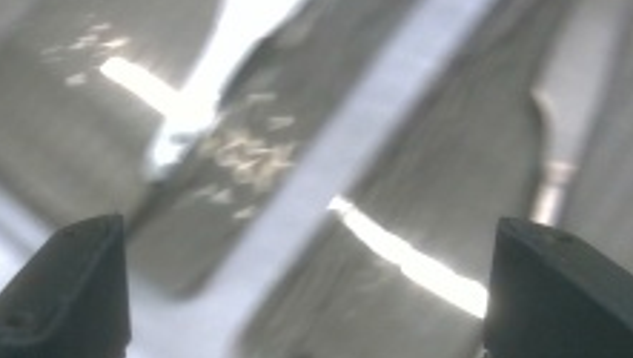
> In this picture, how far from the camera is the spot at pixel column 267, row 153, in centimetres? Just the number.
24.1
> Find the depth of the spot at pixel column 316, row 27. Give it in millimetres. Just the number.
259
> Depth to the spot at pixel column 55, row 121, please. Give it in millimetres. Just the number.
256
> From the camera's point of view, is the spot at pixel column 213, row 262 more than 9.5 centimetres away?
yes
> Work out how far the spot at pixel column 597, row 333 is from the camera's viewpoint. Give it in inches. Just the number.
3.0
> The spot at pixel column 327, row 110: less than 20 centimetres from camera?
no
